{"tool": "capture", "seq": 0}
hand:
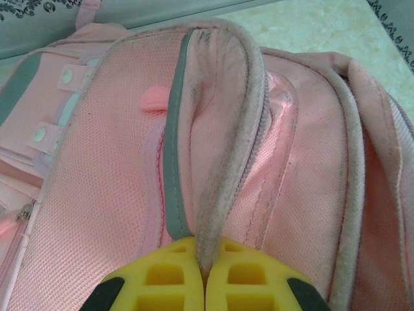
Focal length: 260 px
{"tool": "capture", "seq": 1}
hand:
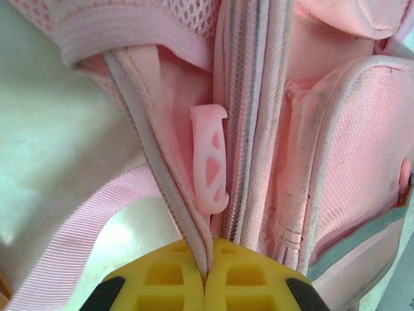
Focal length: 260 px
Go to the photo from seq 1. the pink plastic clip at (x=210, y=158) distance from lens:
84 millimeters
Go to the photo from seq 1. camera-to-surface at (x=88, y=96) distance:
125 millimeters
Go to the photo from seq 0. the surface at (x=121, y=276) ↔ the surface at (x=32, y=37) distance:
396 millimeters
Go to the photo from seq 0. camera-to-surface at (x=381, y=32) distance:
481 millimeters
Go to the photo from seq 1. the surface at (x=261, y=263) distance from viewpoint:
72 millimeters
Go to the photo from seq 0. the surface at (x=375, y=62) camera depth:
459 millimeters
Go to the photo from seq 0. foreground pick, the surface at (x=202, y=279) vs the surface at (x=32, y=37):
The surface at (x=202, y=279)
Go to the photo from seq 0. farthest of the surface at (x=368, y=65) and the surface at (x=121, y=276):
The surface at (x=368, y=65)
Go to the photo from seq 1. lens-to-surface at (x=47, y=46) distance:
111 millimeters
